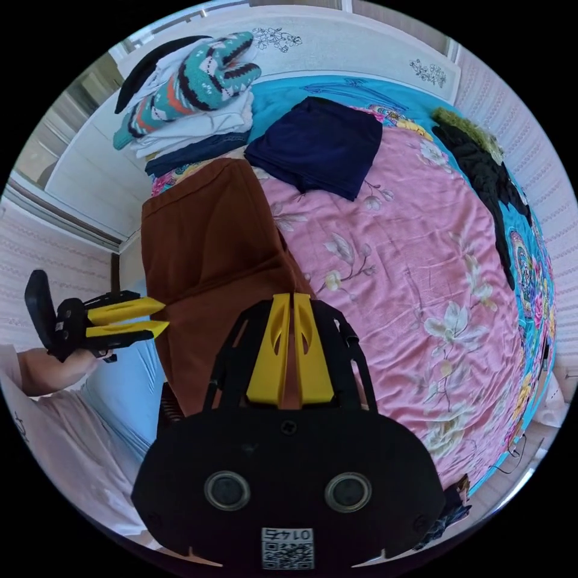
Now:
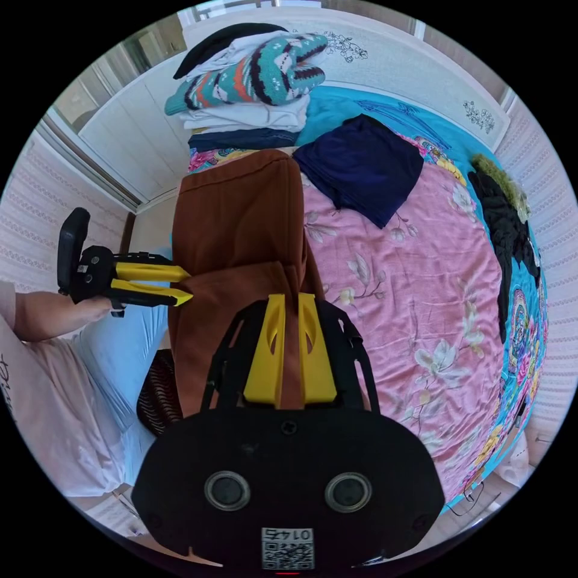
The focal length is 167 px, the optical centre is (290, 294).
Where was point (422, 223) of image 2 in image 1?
[396, 184]
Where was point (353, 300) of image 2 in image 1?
[341, 283]
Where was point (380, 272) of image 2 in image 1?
[364, 246]
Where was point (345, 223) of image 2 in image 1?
[314, 205]
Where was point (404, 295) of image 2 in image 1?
[396, 265]
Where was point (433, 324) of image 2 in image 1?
[436, 288]
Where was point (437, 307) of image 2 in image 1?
[435, 269]
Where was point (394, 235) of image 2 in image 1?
[368, 204]
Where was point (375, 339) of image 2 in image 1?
[376, 319]
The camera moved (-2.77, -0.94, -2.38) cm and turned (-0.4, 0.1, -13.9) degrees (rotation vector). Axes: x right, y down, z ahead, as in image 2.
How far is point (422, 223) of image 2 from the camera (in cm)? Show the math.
Same point in image 1: (396, 184)
Lens distortion: too large to triangulate
Depth by eye: about 27.6 cm
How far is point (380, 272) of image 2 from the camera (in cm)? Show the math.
Same point in image 1: (364, 246)
Lens distortion: too large to triangulate
Depth by eye: about 27.3 cm
